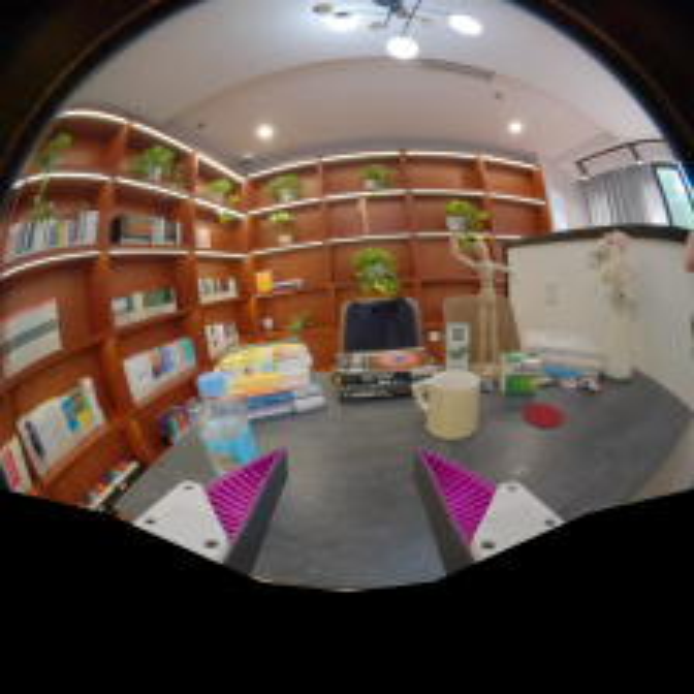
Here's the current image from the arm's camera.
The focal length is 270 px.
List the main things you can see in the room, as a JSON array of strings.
["bookshelves", "books", "potted plants", "table", "mug", "plastic bottle", "wooden mannequin figure", "vase with flowers", "chair", "ceiling lights", "curtain"]
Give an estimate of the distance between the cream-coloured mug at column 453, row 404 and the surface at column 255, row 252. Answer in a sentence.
Measured in 3D, the distance from the cream-coloured mug at column 453, row 404 to the surface at column 255, row 252 is 2.60 metres.
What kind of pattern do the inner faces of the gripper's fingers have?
They have a row of ridges or slats.
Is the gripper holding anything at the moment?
No, its two fingers are open with nothing between them.
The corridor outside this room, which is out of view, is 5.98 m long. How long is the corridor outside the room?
5.98 m
